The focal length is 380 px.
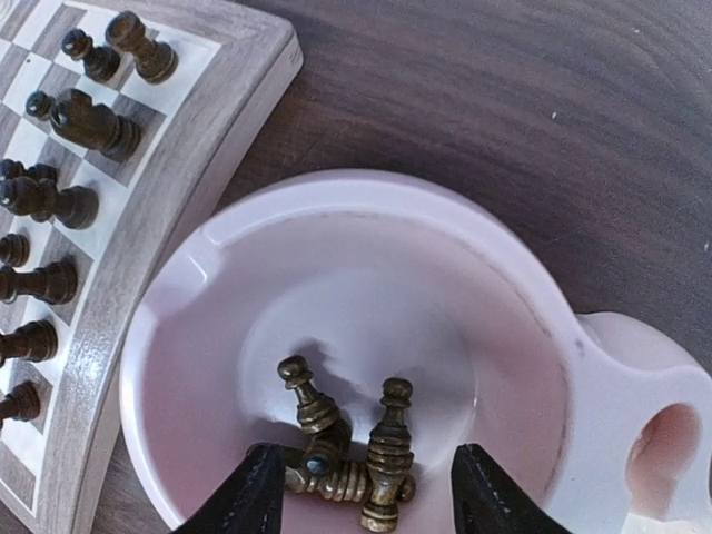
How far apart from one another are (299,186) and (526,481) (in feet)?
0.362

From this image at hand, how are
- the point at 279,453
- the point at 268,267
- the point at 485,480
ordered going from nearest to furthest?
the point at 485,480 < the point at 279,453 < the point at 268,267

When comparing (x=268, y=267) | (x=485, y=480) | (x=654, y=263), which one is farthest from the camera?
(x=654, y=263)

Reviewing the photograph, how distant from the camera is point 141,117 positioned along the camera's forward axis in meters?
0.119

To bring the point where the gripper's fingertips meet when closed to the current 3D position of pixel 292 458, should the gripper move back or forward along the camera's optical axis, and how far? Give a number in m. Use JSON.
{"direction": "forward", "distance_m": 0.032}

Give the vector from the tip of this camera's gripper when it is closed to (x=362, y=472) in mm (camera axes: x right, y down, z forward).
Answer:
(-1, 21, 31)

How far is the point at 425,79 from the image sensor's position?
0.465 ft

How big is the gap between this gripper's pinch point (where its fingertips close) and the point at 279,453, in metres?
0.024

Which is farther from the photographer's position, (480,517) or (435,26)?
(435,26)

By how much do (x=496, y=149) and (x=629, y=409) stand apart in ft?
0.350

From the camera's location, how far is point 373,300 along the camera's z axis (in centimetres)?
13.5

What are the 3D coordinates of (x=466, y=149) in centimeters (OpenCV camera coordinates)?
(4.2, -4.5, 14.0)

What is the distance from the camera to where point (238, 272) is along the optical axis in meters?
0.106

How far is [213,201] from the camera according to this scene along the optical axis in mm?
138

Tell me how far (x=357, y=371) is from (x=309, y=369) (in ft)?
0.057

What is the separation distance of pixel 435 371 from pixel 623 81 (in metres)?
0.165

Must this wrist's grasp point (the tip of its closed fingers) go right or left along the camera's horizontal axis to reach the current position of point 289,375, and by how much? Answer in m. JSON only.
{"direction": "left", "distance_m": 0.027}

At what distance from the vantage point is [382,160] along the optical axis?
141 millimetres

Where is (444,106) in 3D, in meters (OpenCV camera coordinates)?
(0.034, -0.064, 0.141)

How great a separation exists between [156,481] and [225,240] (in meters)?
0.077

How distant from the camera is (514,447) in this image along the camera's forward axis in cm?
11.0

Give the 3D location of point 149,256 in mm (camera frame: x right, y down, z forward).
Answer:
(-74, -3, 118)

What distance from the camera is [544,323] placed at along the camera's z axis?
0.289 feet

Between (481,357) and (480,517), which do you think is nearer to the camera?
(480,517)

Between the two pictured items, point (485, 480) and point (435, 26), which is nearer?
point (485, 480)

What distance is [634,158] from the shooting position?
5.45 inches

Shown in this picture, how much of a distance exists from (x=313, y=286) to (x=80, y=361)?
100mm
